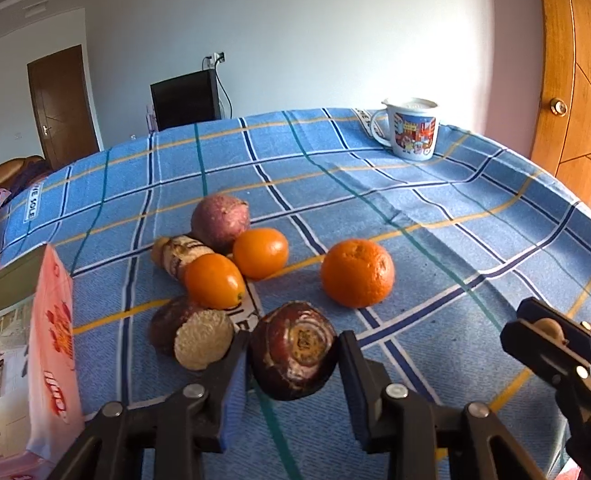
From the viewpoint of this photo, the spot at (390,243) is 22.2 cm away.
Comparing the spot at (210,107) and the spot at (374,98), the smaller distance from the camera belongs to the spot at (374,98).
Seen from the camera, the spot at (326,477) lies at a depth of 8.7 cm.
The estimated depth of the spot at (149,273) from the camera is 20.4 cm.
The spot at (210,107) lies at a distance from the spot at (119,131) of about 221.1 cm.
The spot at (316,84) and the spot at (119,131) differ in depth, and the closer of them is the spot at (316,84).
